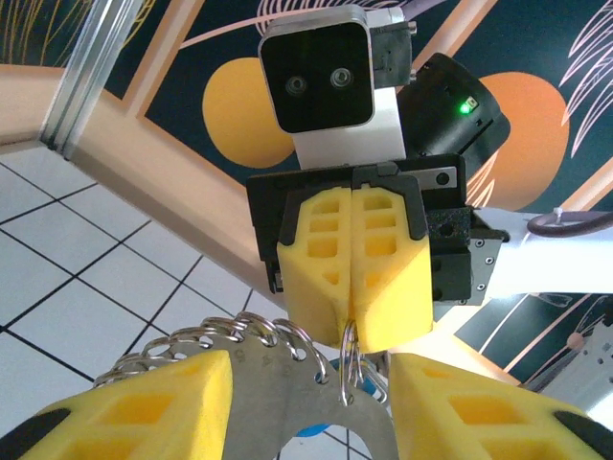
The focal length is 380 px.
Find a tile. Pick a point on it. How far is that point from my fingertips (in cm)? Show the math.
Where the fingertips would meet: pixel (310, 370), depth ~ 9.4 cm
Tile: pixel (132, 282), depth ~ 48.3 cm
Ahead = object depth - fingertip depth = 48.3 - 9.4 = 38.9 cm
Right of the fingertips ~ -22.2 cm
Down from the fingertips ~ 3.0 cm
Total distance = sqrt(ahead**2 + right**2 + down**2) = sqrt(38.9**2 + (-22.2)**2 + 3.0**2) = 44.9 cm
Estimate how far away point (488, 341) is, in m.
0.747
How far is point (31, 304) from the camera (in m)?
0.375
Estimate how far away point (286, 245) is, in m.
0.130
